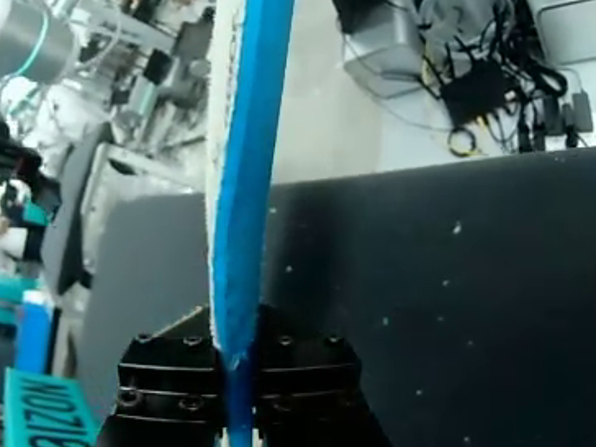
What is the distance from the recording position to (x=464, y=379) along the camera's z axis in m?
0.149

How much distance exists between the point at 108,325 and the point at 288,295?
40.7cm

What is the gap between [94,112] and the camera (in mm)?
3445

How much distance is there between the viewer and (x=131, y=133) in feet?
10.161

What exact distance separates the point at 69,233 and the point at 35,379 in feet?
2.427

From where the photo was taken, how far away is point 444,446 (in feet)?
0.462

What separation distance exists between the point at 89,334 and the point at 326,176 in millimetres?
982

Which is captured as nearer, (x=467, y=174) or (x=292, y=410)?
(x=292, y=410)

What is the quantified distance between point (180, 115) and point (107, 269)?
202.0cm

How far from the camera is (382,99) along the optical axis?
104.1cm

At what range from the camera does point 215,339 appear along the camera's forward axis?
8.3cm

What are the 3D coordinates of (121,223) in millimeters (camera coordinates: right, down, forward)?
(-319, 6, 576)

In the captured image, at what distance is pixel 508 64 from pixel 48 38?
1018mm

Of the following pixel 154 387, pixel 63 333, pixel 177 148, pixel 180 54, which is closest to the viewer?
pixel 154 387

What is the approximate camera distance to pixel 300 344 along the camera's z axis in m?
0.089

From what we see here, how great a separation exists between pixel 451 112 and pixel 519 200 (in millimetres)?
820

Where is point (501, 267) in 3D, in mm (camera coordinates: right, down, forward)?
(104, 25, 153)

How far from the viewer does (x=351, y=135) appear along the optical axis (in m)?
1.257

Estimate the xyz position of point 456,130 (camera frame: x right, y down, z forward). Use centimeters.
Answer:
(44.3, -23.8, 85.8)

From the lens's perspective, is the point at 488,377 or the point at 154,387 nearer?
the point at 154,387

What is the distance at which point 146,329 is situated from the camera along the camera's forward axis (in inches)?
15.49

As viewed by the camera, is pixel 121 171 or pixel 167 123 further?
pixel 167 123

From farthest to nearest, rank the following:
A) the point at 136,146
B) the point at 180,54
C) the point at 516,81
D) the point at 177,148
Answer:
1. the point at 136,146
2. the point at 177,148
3. the point at 180,54
4. the point at 516,81
